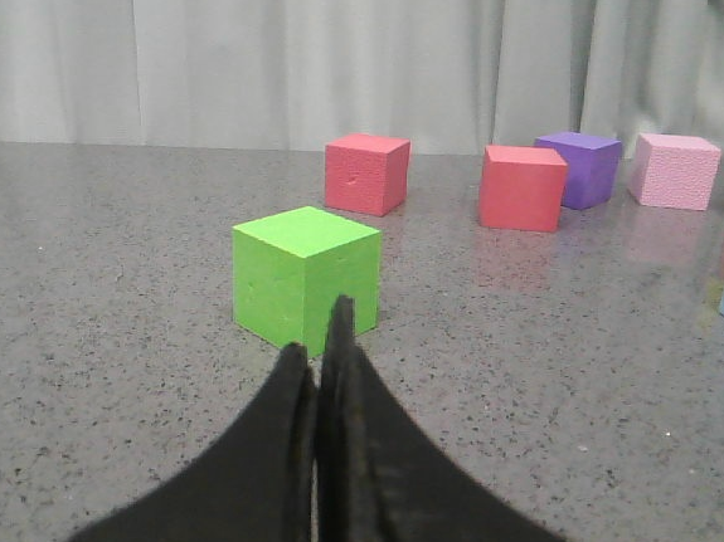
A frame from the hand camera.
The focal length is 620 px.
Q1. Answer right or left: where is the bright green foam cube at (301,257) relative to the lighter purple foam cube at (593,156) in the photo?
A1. Left.

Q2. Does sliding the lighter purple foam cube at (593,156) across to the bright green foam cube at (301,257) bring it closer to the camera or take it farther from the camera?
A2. Closer.

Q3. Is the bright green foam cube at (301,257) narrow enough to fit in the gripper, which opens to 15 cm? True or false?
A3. True.

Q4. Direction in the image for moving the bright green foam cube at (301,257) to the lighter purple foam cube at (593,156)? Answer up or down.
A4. Up.

